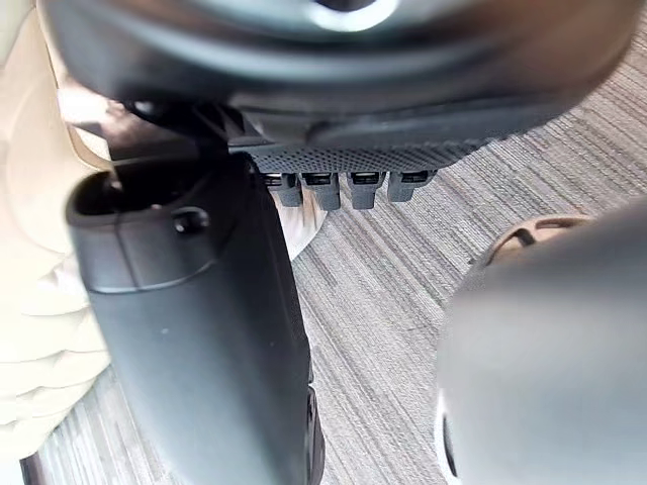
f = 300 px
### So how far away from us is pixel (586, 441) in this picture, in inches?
2.8 in

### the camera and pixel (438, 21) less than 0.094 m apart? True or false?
true

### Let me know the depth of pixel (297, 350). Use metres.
0.080 m

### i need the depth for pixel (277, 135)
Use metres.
0.062 m

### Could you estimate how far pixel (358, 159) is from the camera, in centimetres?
7.8 cm

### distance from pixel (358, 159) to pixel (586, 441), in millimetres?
87 mm

